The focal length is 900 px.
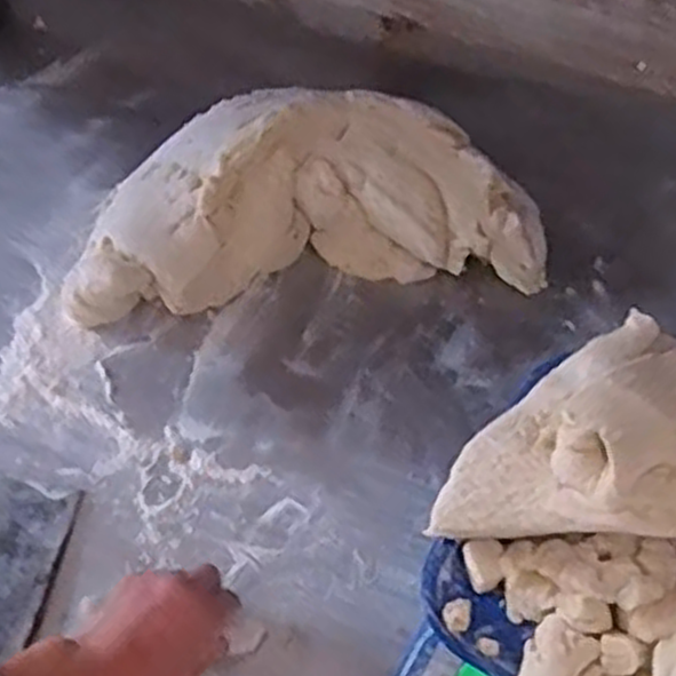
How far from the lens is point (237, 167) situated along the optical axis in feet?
2.46

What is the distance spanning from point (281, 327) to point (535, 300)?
222 mm

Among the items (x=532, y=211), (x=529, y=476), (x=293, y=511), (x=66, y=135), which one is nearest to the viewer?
(x=529, y=476)

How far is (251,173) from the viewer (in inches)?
29.59

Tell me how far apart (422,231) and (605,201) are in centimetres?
22.0

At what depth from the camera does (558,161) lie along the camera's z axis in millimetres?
896

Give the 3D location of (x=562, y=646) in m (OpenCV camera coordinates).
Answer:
(0.132, 0.182, 0.527)

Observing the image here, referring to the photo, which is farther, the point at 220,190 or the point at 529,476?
the point at 220,190

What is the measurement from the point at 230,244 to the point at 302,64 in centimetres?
32.1

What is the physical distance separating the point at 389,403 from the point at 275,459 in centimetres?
10.5

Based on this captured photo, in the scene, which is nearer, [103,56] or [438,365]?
[438,365]

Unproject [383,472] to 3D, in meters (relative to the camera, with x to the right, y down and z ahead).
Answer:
(0.036, 0.107, 0.712)

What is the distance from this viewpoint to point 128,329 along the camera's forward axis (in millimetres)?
781

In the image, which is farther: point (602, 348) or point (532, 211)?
point (532, 211)

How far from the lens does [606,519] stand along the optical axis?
485 millimetres

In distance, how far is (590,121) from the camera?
0.90m

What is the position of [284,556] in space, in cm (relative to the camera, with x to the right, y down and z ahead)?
(-4.1, 16.8, 68.3)

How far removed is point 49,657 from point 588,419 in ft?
1.10

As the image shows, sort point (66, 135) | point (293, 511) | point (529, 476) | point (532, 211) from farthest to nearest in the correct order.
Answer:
1. point (66, 135)
2. point (532, 211)
3. point (293, 511)
4. point (529, 476)

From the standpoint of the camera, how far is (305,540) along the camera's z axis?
0.69 meters

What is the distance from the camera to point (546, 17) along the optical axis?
54.6 centimetres

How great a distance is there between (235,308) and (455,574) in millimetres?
323

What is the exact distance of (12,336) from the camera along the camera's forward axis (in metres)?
0.77
